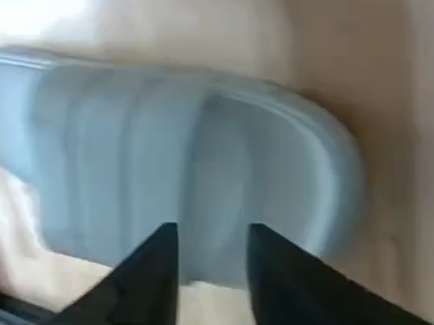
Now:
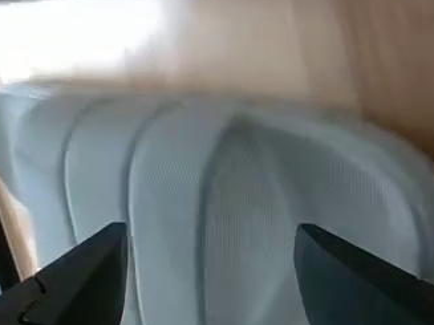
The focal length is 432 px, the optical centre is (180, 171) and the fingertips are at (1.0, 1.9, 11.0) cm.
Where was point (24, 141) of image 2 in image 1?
[37, 106]
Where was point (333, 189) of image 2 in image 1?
[282, 151]
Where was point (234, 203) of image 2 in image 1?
[208, 155]
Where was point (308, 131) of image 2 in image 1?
[265, 104]
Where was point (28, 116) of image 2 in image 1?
[38, 83]
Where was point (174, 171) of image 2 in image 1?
[168, 131]
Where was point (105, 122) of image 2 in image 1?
[108, 91]
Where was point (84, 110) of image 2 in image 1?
[90, 80]
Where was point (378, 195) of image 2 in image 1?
[313, 158]
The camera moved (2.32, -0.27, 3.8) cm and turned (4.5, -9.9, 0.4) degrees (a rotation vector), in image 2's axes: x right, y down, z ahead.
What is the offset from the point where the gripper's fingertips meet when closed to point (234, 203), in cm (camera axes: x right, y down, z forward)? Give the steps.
Same point in image 1: (208, 155)
Lens distortion: small
Corrected for the turn = (208, 155) rotated by (-4.5, 9.9, -0.4) degrees = (285, 189)
Parallax in x = 285 - 234 = 51 px
Pixels from centre = 285 - 180 = 105 px
Depth = (focal length × move right - pixels from centre × move ahead) / parallax = (432 × 2.32 - 105 × 3.8) / 51 = (1002.24 - 399) / 51 = 603.24 / 51 = 11.8 cm
Right of the camera = (x - centre x) × depth / focal length = (234 - 180) × 11.8 / 432 = 1.5 cm
Down from the camera = (y - centre y) × depth / focal length = (203 - 171) × 11.8 / 432 = 0.9 cm
Offset = (right, down, depth) - fingertips = (1.5, 0.9, 11.8) - (1.0, 1.9, 11.0) = (0.5, -1.0, 0.8) cm
Would the fingertips close on that exact spot? maybe
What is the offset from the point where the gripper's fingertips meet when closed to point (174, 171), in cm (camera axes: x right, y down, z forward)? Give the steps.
Same point in image 1: (168, 131)
Lens distortion: small
Corrected for the turn = (168, 131) rotated by (-4.5, 9.9, -0.4) degrees = (243, 165)
Parallax in x = 243 - 174 = 69 px
Pixels from centre = 243 - 180 = 63 px
Depth = (focal length × move right - pixels from centre × move ahead) / parallax = (432 × 2.32 - 63 × 3.8) / 69 = (1002.24 - 239.4) / 69 = 762.84 / 69 = 11.1 cm
Right of the camera = (x - centre x) × depth / focal length = (174 - 180) × 11.1 / 432 = -0.2 cm
Down from the camera = (y - centre y) × depth / focal length = (171 - 171) × 11.1 / 432 = 0.0 cm
Offset = (right, down, depth) - fingertips = (-0.2, 0.0, 11.1) - (1.0, 1.9, 11.0) = (-1.2, -1.9, 0.1) cm
Would the fingertips close on that exact spot? maybe
